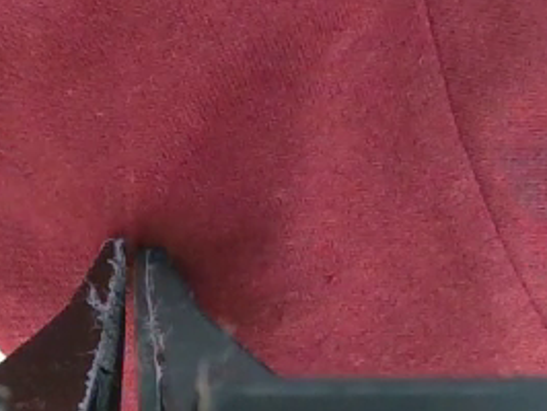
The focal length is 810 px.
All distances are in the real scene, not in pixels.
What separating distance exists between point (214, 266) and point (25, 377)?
0.205 feet

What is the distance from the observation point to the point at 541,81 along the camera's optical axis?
13.1cm

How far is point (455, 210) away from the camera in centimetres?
14.2

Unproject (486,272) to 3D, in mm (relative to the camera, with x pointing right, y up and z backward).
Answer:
(36, -11, -147)

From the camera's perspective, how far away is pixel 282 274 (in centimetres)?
14.7

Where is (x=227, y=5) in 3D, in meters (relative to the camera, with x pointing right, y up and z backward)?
(-0.007, 0.030, -0.121)

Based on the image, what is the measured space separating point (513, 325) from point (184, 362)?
8.0 cm

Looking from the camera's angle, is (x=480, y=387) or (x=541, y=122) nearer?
(x=480, y=387)

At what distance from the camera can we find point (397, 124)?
5.26 inches

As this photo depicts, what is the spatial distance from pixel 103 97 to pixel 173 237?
0.029 metres

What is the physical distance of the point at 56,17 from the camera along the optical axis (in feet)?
0.387

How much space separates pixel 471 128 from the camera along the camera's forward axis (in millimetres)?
135

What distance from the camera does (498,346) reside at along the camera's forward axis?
0.155 meters

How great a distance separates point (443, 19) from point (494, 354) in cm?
6.5

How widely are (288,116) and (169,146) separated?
0.020 metres

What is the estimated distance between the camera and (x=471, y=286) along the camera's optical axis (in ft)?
0.487

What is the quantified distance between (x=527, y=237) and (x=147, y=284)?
6.5 cm

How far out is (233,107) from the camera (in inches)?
5.13

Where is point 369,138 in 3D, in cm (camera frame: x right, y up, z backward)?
(1.5, 1.1, -13.5)

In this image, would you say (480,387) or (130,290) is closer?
(480,387)
